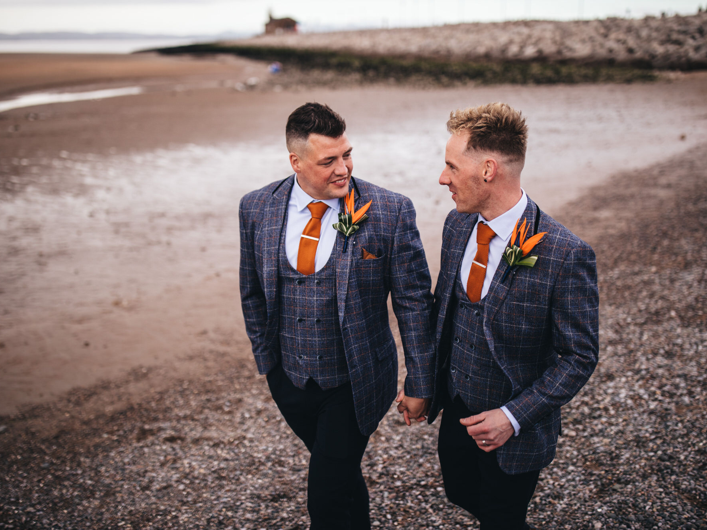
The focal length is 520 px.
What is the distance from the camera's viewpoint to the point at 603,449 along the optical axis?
396 centimetres

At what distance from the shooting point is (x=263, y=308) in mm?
3024

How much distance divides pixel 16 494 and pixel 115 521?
876mm

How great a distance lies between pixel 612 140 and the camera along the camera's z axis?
15444 millimetres

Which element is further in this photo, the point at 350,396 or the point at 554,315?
the point at 350,396

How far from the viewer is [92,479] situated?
3.89 metres

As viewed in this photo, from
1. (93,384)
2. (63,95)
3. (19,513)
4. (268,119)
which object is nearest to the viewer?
(19,513)

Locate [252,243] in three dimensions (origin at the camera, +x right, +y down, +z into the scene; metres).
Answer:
(-0.58, -0.12, 2.94)

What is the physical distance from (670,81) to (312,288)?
28.0 m

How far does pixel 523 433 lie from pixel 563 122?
17.9m

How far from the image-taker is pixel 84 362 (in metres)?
5.62

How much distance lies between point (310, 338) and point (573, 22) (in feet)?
178

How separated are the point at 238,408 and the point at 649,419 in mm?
3505

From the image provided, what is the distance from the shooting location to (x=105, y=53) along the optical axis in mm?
61536

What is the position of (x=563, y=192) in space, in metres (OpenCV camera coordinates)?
(4.43, -1.54, 10.90)

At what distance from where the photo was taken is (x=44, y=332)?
6.23m

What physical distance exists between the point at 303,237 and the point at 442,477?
2151 mm

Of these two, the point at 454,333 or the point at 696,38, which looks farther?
the point at 696,38

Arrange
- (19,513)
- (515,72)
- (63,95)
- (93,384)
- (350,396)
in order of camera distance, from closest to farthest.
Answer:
(350,396) → (19,513) → (93,384) → (63,95) → (515,72)

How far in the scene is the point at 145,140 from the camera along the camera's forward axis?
16070 millimetres

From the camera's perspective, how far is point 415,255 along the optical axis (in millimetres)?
2771

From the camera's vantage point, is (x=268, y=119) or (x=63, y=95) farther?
(x=63, y=95)

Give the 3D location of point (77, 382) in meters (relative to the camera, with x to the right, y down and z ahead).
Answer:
(-2.80, 1.19, 5.25)
